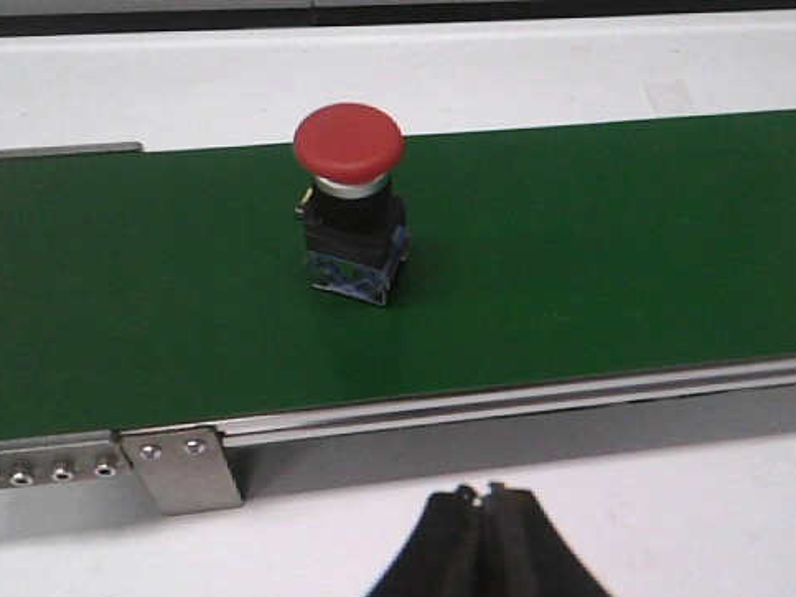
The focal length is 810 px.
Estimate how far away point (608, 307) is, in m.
0.346
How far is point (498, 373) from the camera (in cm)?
32.2
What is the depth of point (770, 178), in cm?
39.8
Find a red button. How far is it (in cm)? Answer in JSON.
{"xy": [348, 144], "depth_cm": 29.1}
